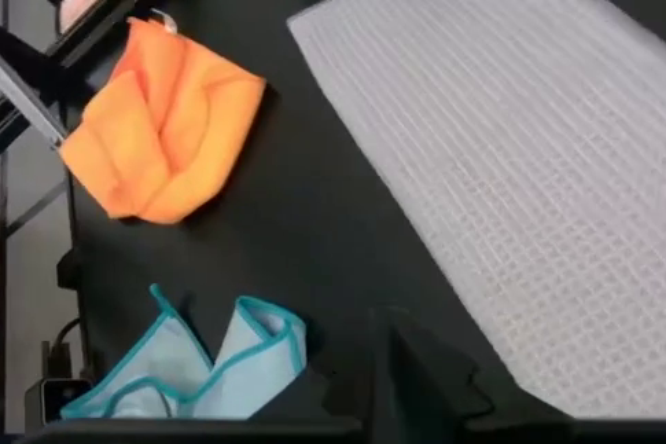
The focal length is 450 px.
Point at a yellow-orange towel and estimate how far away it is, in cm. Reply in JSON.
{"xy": [150, 150], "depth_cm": 39.9}
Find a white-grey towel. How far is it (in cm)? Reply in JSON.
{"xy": [571, 162], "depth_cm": 26.0}
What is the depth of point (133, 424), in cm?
3.5
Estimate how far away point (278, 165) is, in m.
0.367
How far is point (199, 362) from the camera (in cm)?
34.4
